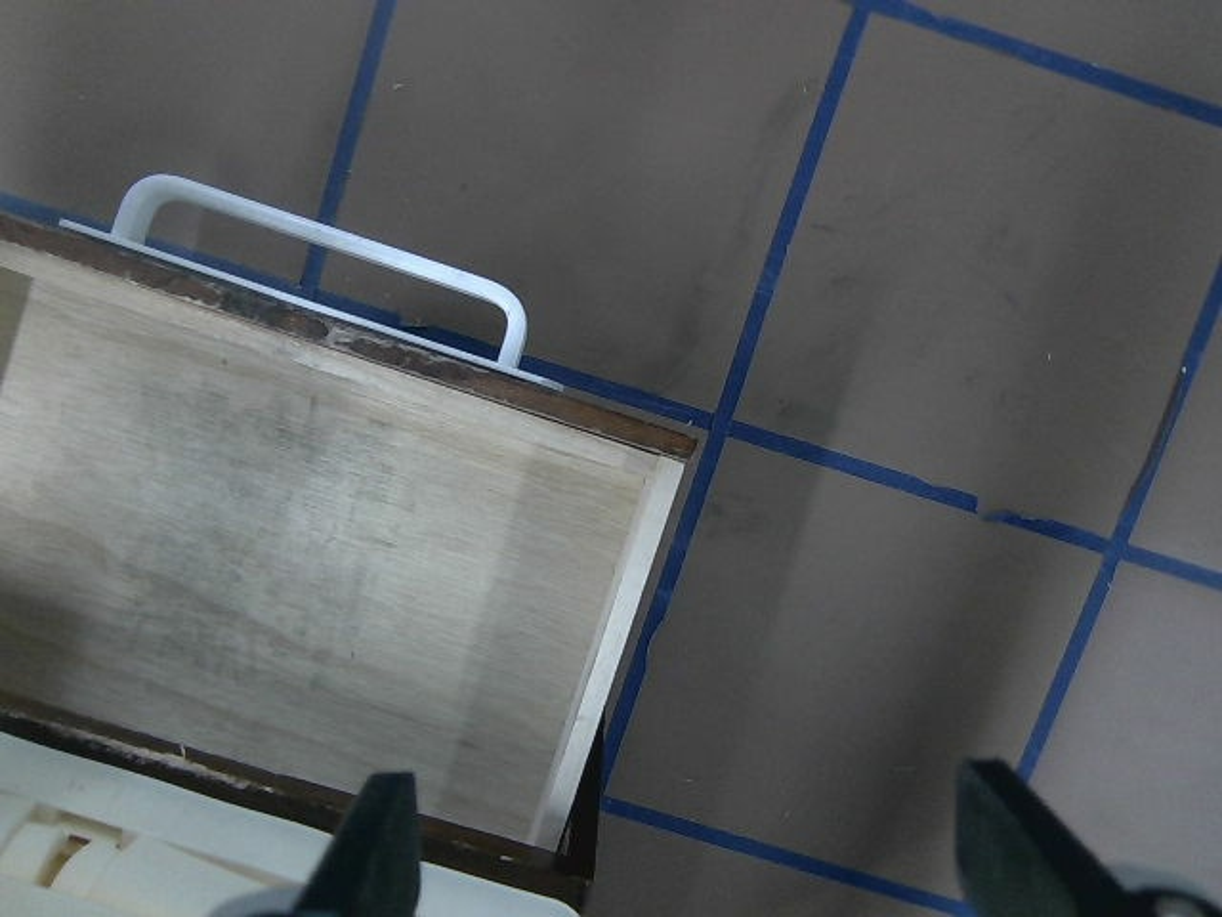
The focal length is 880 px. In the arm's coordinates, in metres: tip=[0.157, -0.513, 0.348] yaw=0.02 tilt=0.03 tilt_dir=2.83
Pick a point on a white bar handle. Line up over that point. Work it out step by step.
White bar handle: pixel (149, 191)
Where the gripper would land: (653, 509)
Gap right in the picture ≈ -0.200 m
Gap up in the picture ≈ 0.151 m
Picture right, in the arm's axes = (cos(yaw), sin(yaw)) = (cos(0.02), sin(0.02)) = (1.000, 0.020)
Picture up, in the arm's axes = (-sin(yaw), cos(yaw)) = (-0.020, 1.000)
Move = gap right * picture right + gap up * picture up = -0.200 * (1.000, 0.020) + 0.151 * (-0.020, 1.000) = (-0.203, 0.147) m
New position = tip + move = (0.157, -0.513) + (-0.203, 0.147) = (-0.046, -0.366) m
Length of the move = sqrt((-0.203)^2 + 0.147^2) = 0.251 m
Lined up before the move (within 0.02 m)? 0.251 >= 0.02, so no
